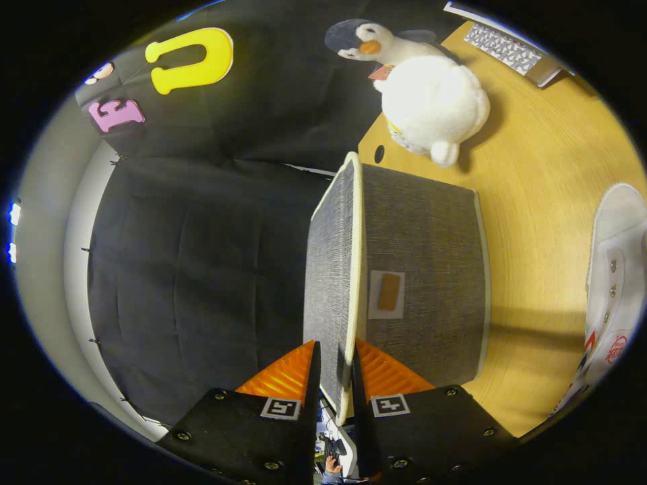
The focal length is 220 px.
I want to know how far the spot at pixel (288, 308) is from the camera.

92.6 cm

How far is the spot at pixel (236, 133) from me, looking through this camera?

75.1 cm

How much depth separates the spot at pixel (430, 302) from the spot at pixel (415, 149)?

12.2 cm

